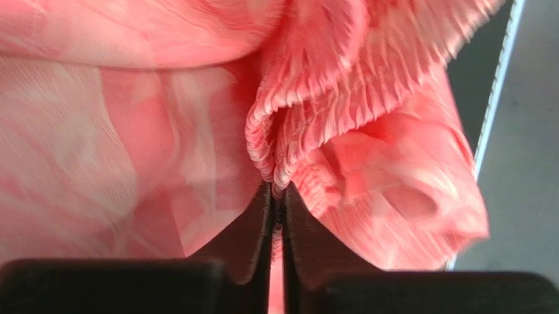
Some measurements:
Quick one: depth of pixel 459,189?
0.146 meters
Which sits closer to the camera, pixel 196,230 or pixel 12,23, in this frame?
pixel 12,23
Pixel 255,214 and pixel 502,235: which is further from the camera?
pixel 502,235
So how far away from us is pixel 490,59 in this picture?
0.279 meters
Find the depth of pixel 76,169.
0.128 meters
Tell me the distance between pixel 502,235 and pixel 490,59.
0.166 meters
